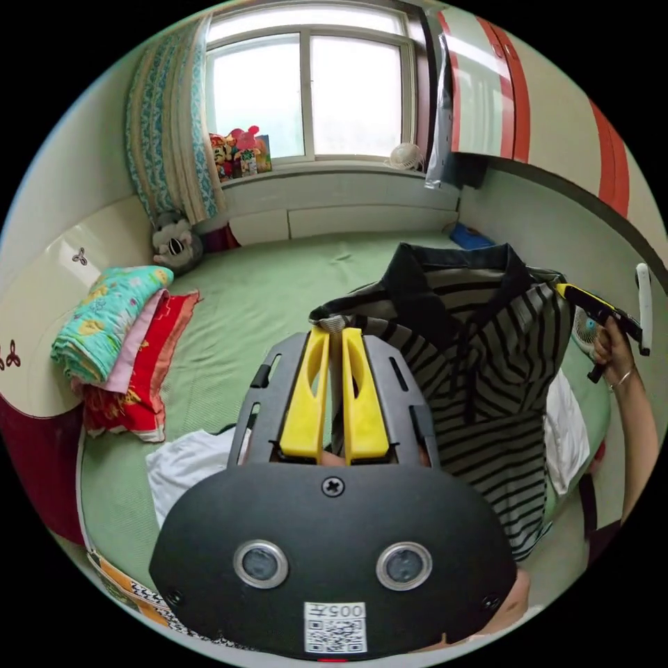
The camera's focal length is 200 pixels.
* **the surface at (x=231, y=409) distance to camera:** 39.1 cm
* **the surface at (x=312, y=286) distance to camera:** 70.3 cm
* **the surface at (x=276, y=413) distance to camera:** 7.1 cm
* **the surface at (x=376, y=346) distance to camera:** 10.5 cm
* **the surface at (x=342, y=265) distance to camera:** 80.8 cm
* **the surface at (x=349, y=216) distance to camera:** 100.6 cm
